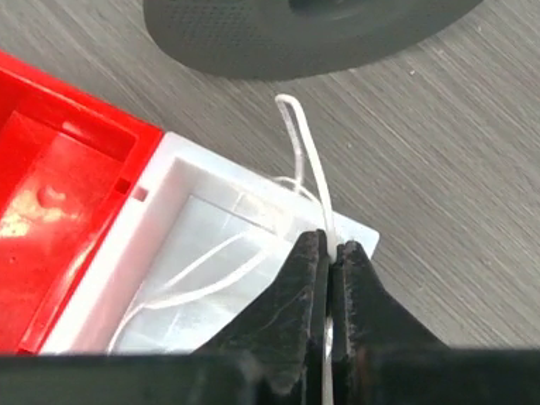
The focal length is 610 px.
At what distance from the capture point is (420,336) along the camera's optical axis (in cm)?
8.8

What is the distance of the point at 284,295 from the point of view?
105 millimetres

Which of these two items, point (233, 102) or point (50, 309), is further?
point (233, 102)

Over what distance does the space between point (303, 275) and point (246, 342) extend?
3.2 cm

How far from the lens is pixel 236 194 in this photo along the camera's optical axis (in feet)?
1.064

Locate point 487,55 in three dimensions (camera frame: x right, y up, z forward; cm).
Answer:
(15.5, 10.4, 41.5)

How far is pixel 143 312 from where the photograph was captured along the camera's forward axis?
1.211 ft

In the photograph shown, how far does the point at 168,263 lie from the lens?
375 millimetres

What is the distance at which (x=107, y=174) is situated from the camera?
1.249 ft

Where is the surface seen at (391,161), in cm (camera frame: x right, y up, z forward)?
(8.1, 2.7, 39.6)

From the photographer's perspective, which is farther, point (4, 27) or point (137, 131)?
point (4, 27)

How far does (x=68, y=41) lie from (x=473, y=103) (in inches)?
10.74

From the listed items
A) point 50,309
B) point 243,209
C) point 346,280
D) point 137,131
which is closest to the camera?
point 346,280

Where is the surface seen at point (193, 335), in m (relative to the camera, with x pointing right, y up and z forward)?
(-0.043, -0.077, 0.367)

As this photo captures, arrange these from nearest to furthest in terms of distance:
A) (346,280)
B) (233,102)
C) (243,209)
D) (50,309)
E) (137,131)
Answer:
(346,280) → (50,309) → (137,131) → (243,209) → (233,102)

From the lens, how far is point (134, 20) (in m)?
0.414

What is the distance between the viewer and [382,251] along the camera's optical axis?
0.383 m

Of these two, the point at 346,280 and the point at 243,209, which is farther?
the point at 243,209

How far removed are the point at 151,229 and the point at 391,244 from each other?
0.488ft

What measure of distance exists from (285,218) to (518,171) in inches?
6.99

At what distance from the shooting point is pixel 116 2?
0.417 metres

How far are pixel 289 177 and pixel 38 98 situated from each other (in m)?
0.151

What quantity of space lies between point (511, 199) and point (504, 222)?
0.055ft
